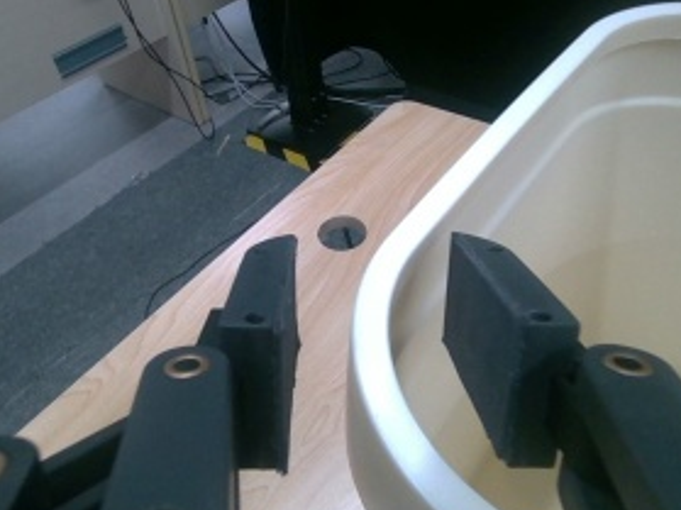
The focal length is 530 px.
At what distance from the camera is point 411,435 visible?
0.068m

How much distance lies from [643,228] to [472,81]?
1297 millimetres

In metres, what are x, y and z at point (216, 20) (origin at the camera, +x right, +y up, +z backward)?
(-0.396, 0.744, -1.653)

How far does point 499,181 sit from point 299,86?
4.704 ft

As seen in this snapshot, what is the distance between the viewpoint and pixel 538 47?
1214 millimetres

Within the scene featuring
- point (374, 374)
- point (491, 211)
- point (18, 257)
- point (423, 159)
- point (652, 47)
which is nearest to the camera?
point (374, 374)

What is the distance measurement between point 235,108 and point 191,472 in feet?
5.836

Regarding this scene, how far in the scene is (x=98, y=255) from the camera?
1318 mm

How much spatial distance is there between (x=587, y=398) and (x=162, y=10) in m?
1.572

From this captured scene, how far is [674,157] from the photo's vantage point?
18.6 centimetres

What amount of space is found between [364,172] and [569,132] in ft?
1.405

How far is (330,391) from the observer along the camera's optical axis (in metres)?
0.415

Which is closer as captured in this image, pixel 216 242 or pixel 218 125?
pixel 216 242

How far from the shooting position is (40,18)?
1172mm

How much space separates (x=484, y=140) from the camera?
0.421 ft

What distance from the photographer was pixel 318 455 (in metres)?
0.381

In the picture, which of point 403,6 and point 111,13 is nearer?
point 111,13

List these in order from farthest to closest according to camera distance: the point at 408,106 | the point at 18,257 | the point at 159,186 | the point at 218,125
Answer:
the point at 218,125 > the point at 159,186 > the point at 18,257 > the point at 408,106

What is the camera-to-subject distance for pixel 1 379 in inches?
43.00

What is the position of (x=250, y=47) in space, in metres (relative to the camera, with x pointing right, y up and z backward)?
(-0.291, 0.666, -1.678)

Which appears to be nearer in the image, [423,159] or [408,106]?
[423,159]

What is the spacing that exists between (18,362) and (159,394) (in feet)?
4.170

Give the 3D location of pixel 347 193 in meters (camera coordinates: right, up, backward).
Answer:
(0.007, 0.066, -0.571)
